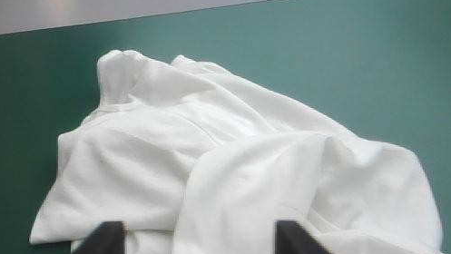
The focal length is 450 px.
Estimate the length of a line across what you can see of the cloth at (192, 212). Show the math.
Physical size ≈ 31.0 cm
Edges: (38, 212), (436, 212)
Size in the image = 436 − 38 = 398 px
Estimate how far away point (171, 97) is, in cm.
47.4
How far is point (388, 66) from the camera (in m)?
0.544
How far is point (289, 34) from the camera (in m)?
0.638
